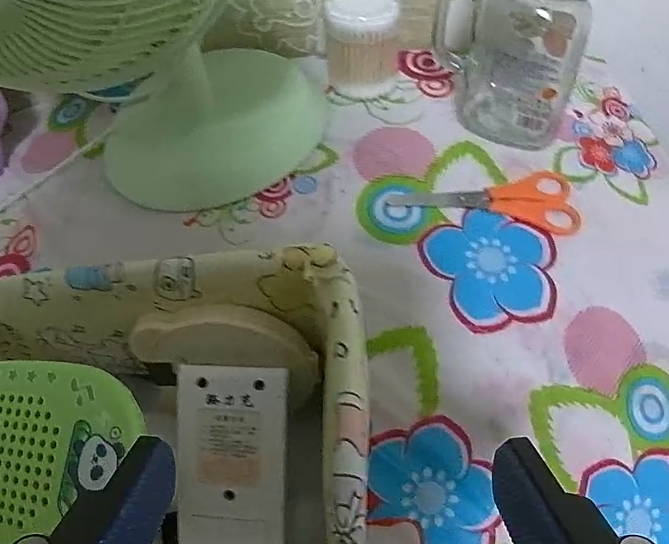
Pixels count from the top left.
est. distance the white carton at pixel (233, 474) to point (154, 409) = 8.7 cm
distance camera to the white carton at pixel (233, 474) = 17.9 cm
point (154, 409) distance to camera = 24.5 cm
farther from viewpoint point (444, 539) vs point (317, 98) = Point (317, 98)
